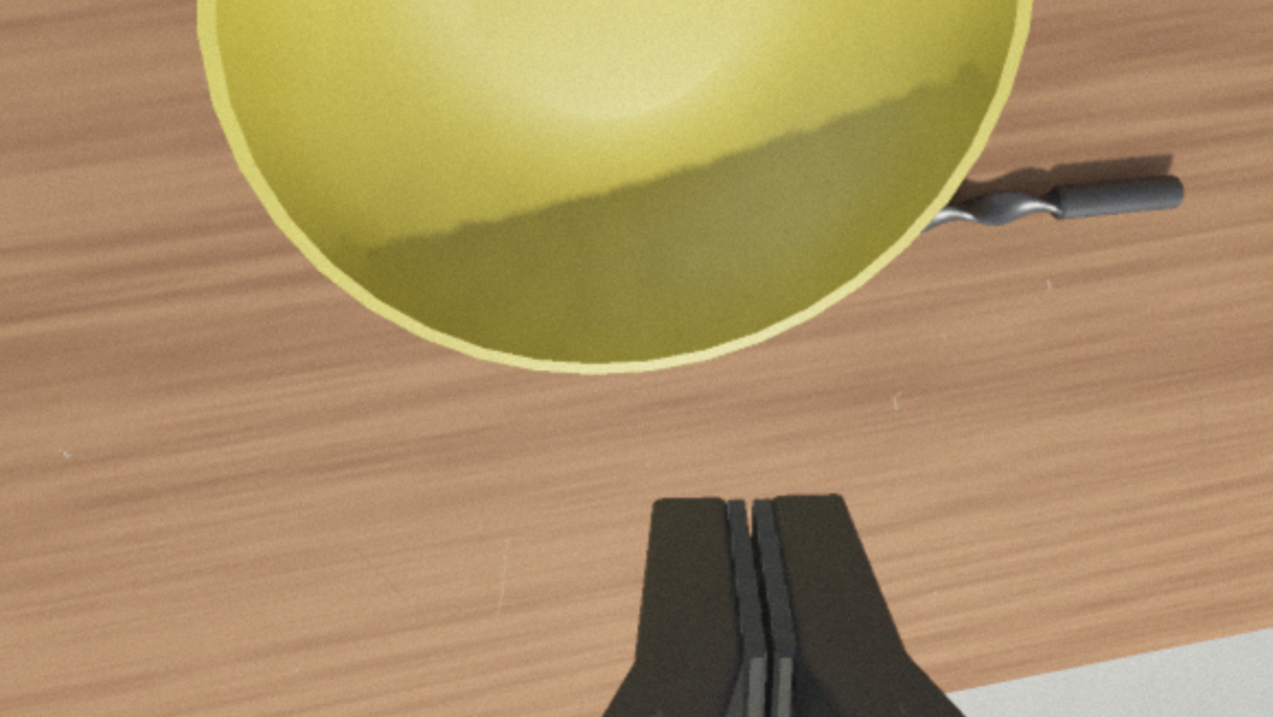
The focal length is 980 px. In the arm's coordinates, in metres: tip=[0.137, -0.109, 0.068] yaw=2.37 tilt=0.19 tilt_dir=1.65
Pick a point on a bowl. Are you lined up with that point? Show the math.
Bowl: at (614, 20)
Going straight down, the gripper lands at: (598, 40)
Error right in the picture ≈ 0.004 m
Error up in the picture ≈ 0.005 m
Picture right, in the arm's axes = (cos(yaw), sin(yaw)) = (cos(2.37), sin(2.37)) = (-0.717, 0.697)
Picture up, in the arm's axes = (-sin(yaw), cos(yaw)) = (-0.697, -0.717)
Move = error right × picture right + error up × picture up = 0.004 × (-0.717, 0.697) + 0.005 × (-0.697, -0.717) = (-0.006, -0.001) m
New position = tip + move = (0.137, -0.109) + (-0.006, -0.001) = (0.131, -0.110) m
Length of the move = √((-0.006)² + (-0.001)²) = 0.006 m
Lined up (within 0.02 m)? 0.006 < 0.02, so yes
